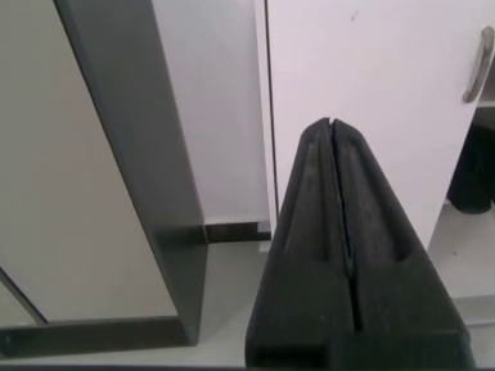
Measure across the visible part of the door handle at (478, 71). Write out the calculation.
Physical size ≈ 8.3 cm
Edges: (470, 102), (492, 27)
Apparent size = √((492 - 470)² + (102 - 27)²) = 78 px
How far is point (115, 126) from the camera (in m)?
0.45
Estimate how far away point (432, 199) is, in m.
0.56
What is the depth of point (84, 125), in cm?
44.0
